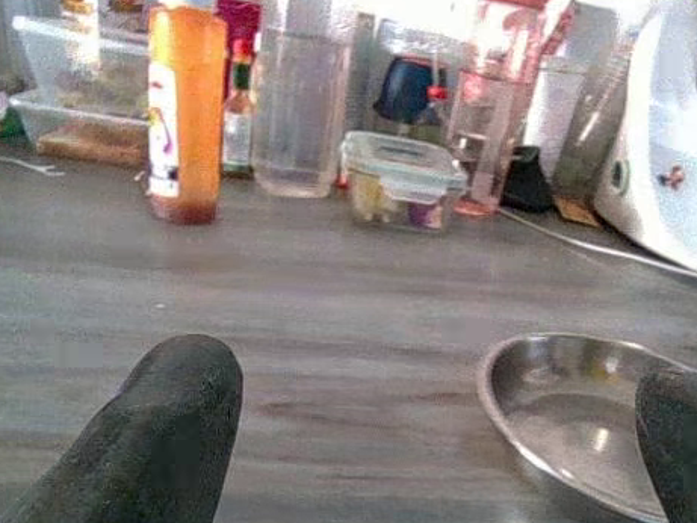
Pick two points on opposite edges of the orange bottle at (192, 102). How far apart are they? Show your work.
True size ≈ 5.1 cm
Edge pixels: (148, 101), (222, 103)
Apparent size = √((222 − 148)² + (103 − 101)²) = 74 px
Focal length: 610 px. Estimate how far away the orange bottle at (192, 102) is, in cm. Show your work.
Distance = focal length × true size / apparent size = 610 × 5.1 / 74 = 42.0 cm
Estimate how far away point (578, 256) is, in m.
0.597
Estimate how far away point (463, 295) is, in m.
0.453
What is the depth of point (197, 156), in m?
0.454
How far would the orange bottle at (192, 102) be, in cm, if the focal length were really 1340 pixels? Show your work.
Distance = focal length × true size / apparent size = 1340 × 5.1 / 74 = 92.4 cm
